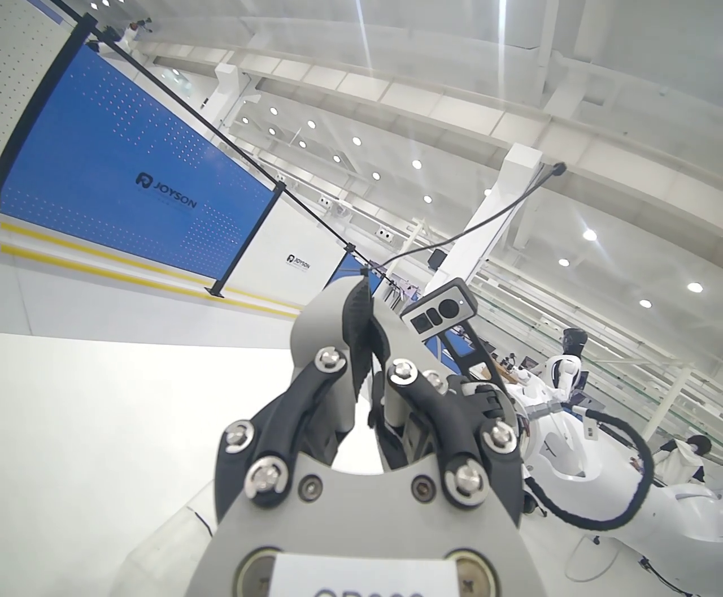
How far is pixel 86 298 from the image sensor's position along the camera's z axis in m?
1.34

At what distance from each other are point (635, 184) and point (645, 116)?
97.4 cm

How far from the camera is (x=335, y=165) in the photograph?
6081 millimetres

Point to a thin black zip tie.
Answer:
(475, 225)

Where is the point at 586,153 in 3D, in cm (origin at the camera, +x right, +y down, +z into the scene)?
(336.4, -224.8, 394.5)

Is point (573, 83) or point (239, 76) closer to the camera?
point (573, 83)

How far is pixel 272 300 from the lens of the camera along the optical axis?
10.337ft

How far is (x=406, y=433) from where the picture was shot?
0.291 feet

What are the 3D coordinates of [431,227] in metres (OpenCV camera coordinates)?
(1.426, -1.583, 5.977)

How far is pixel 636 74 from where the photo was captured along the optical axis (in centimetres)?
314.1

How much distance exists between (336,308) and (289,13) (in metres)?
6.63

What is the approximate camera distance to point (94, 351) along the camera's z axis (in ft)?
1.06

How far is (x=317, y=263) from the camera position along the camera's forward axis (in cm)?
335.7

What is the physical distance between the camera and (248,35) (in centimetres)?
490.2

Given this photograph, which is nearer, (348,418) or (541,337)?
(348,418)

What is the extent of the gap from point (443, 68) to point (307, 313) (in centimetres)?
568.5

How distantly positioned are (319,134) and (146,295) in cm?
562.9

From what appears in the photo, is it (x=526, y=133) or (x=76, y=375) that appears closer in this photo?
(x=76, y=375)
